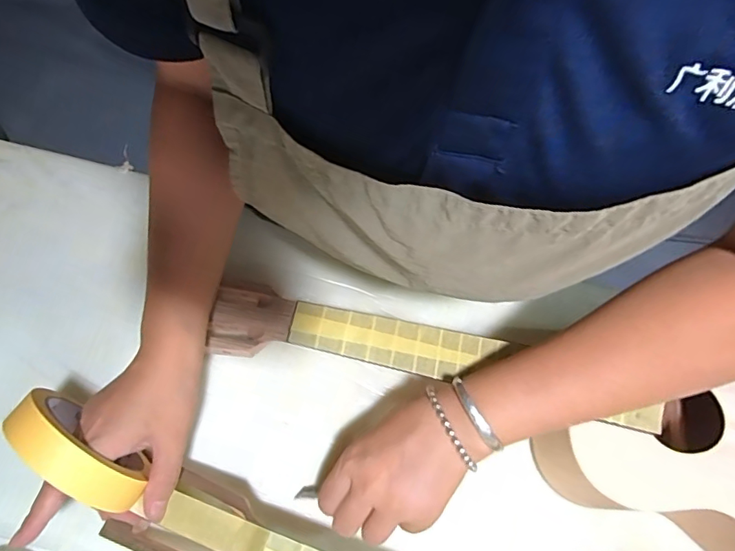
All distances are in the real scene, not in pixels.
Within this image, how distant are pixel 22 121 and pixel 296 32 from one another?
151.1cm

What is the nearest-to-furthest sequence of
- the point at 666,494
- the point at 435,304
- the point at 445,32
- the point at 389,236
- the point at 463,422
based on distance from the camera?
the point at 445,32 < the point at 389,236 < the point at 463,422 < the point at 666,494 < the point at 435,304

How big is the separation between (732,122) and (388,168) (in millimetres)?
106

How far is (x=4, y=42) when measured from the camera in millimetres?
1361

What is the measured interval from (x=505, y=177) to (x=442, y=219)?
1.15 inches

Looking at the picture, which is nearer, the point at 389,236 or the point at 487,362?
the point at 389,236

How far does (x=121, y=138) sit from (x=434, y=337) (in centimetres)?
144.1

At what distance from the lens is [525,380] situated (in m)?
0.301

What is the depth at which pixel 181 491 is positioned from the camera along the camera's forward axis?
1.026ft

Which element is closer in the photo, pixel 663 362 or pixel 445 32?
pixel 445 32

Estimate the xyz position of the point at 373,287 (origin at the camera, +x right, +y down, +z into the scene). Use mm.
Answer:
(3, 12, 452)

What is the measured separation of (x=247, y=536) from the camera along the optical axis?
0.301 m

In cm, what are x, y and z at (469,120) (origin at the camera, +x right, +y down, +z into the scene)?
(3.4, -5.3, 17.8)

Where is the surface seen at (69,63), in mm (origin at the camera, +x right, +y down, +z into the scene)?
(-904, -637, 1440)

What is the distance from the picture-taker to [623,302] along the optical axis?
0.300 m

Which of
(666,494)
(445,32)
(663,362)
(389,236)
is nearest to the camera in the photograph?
(445,32)

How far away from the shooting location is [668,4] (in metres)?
0.147

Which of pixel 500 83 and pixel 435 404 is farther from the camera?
pixel 435 404

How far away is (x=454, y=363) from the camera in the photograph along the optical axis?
36.1 cm

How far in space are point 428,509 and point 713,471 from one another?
0.661 feet

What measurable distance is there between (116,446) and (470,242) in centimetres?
24.1

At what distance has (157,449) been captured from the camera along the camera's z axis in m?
0.295

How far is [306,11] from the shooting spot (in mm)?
168
